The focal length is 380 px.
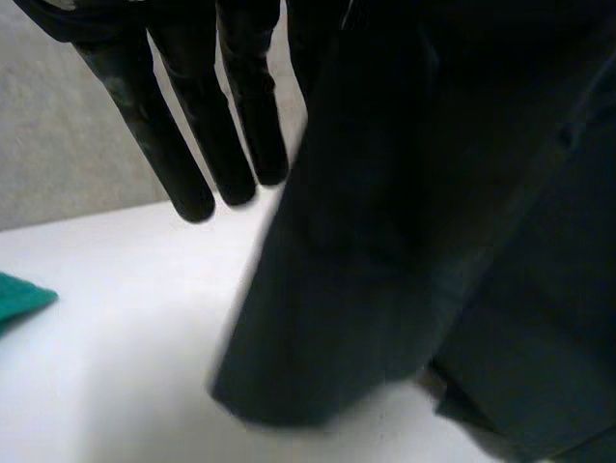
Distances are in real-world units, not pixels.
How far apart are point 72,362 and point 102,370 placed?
2.6 centimetres

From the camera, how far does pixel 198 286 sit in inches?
13.45

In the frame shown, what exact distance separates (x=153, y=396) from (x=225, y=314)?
85 mm

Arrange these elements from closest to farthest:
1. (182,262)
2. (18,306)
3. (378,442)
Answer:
(378,442) → (18,306) → (182,262)

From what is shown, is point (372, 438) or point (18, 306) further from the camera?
point (18, 306)

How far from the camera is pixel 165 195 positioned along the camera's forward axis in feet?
2.120

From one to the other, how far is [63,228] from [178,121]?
23.9 cm

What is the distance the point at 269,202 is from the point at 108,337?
0.351 meters

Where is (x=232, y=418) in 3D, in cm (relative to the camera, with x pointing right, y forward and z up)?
(-4.1, 20.2, -10.0)

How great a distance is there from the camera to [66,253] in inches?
17.32

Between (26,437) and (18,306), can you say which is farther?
(18,306)

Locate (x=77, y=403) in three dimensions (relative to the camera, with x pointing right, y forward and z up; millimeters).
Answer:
(-134, 218, -100)

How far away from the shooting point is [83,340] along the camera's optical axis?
0.274 meters

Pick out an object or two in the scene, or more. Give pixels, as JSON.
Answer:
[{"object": "dark cloth", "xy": [385, 242]}]

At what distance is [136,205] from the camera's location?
0.628 meters

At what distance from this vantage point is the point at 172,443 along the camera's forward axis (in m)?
0.192

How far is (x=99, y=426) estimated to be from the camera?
20.3 centimetres

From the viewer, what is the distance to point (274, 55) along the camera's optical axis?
0.670 metres
